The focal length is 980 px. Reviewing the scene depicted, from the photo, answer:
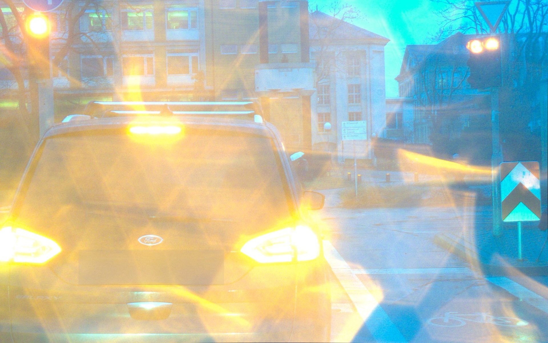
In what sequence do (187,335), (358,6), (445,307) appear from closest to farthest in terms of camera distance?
1. (187,335)
2. (445,307)
3. (358,6)

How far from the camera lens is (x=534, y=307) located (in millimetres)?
5599

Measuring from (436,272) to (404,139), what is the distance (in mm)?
1752

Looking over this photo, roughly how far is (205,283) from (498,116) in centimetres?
848

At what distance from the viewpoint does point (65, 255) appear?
184 inches

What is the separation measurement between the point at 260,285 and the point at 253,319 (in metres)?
0.16

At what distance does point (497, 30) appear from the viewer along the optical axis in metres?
15.4

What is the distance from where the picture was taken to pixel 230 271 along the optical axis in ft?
15.5

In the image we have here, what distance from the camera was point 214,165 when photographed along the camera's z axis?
15.7 feet

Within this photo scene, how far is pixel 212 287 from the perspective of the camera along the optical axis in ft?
15.5

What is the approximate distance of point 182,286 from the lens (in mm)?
4713

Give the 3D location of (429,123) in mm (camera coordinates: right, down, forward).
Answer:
(2039, -575, 12640)

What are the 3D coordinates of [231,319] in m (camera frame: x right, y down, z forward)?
(-0.20, 0.72, 4.69)

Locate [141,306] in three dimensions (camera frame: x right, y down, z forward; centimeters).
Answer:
(-63, 66, 470)

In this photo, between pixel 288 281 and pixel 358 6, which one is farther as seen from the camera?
pixel 358 6

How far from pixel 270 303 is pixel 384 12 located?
11606mm

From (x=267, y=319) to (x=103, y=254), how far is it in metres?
0.85

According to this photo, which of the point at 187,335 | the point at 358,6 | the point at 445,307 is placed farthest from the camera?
the point at 358,6

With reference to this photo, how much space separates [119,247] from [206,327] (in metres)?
0.57

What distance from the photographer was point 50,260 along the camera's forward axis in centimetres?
486

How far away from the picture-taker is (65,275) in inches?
186

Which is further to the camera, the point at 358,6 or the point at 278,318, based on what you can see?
the point at 358,6

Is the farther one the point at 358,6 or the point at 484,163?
the point at 358,6
